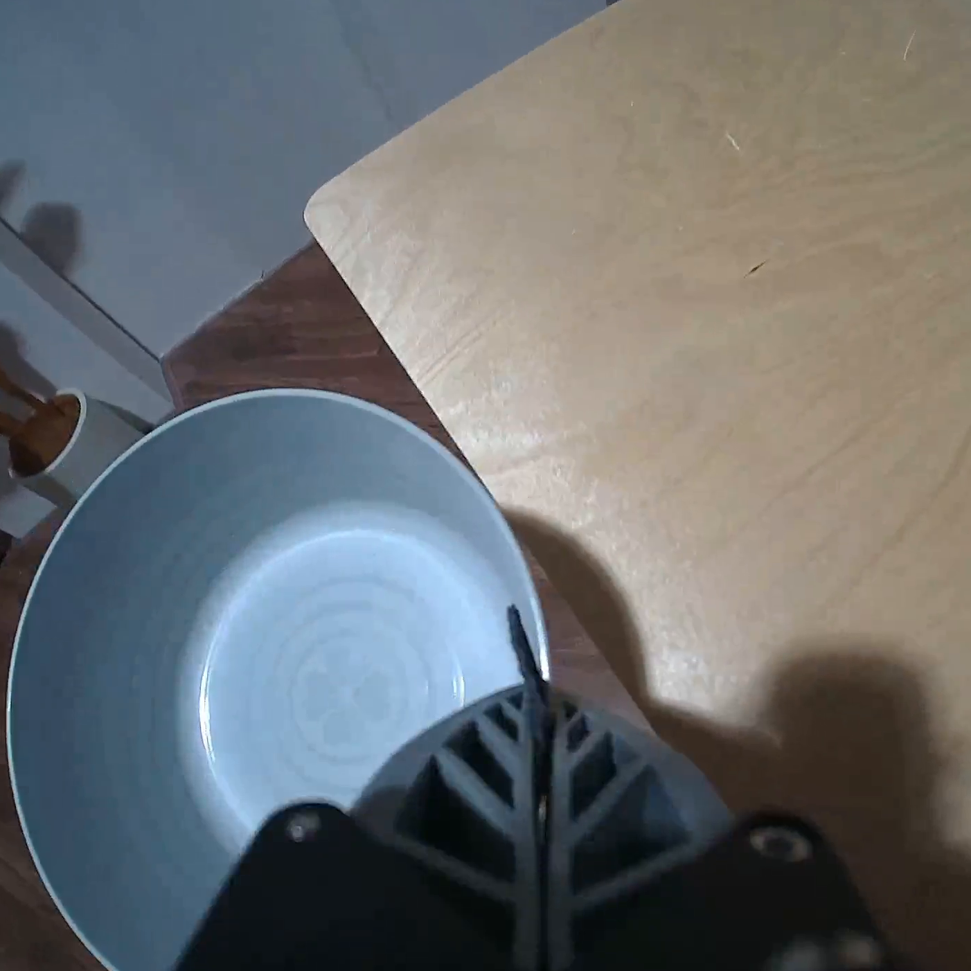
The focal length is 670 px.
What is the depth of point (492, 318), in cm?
24.7
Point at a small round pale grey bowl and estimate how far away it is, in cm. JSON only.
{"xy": [282, 587], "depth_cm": 16.9}
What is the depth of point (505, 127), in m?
0.298
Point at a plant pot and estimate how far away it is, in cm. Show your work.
Position in the image: (60, 453)
Edge pixels: (25, 486), (109, 405)
Size in the image = √((109 − 25)² + (486 − 405)²) = 117 px
True size ≈ 22.0 cm
Distance = focal length × true size / size in the image = 670 × 22.0 / 117 = 126.0 cm
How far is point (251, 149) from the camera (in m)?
1.360
